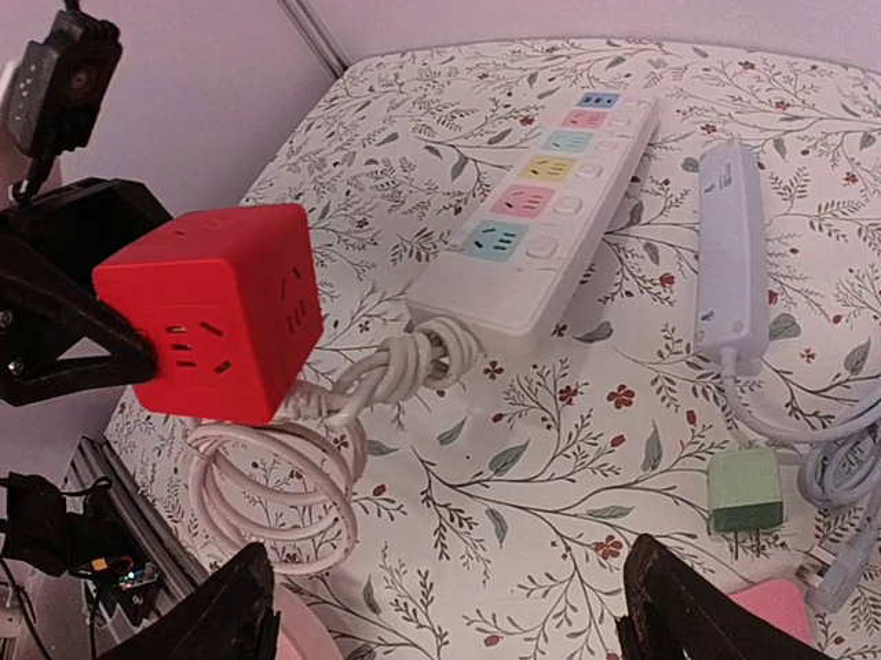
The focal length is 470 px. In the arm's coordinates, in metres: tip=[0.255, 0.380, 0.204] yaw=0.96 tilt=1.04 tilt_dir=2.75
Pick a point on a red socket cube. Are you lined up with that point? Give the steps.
Red socket cube: pixel (218, 288)
Where the gripper would land if lowered straight down: (563, 577)
Gap right in the picture: about -0.054 m
Gap up in the picture: about 0.071 m
Picture right, in the arm's axes = (cos(yaw), sin(yaw)) = (cos(0.96), sin(0.96)) = (0.574, 0.819)
Picture up, in the arm's axes = (-sin(yaw), cos(yaw)) = (-0.819, 0.574)
Move = gap right * picture right + gap up * picture up = -0.054 * (0.574, 0.819) + 0.071 * (-0.819, 0.574) = (-0.089, -0.003) m
Target = tip + move = (0.255, 0.380) + (-0.089, -0.003) = (0.166, 0.377) m
Length of the move = sqrt((-0.089)^2 + (-0.003)^2) = 0.089 m
Lined up (within 0.02 m)? 0.089 >= 0.02, so no
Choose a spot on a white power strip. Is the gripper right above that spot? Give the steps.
White power strip: pixel (505, 275)
Where the gripper would land if lowered straight down: (563, 577)
Gap right in the picture: about -0.001 m
Gap up in the picture: about 0.160 m
Picture right, in the arm's axes = (cos(yaw), sin(yaw)) = (cos(0.96), sin(0.96)) = (0.574, 0.819)
Picture up, in the arm's axes = (-sin(yaw), cos(yaw)) = (-0.819, 0.574)
Move = gap right * picture right + gap up * picture up = -0.001 * (0.574, 0.819) + 0.160 * (-0.819, 0.574) = (-0.132, 0.091) m
Target = tip + move = (0.255, 0.380) + (-0.132, 0.091) = (0.123, 0.471) m
Length of the move = sqrt((-0.132)^2 + 0.091^2) = 0.160 m
Lined up (within 0.02 m)? 0.160 >= 0.02, so no
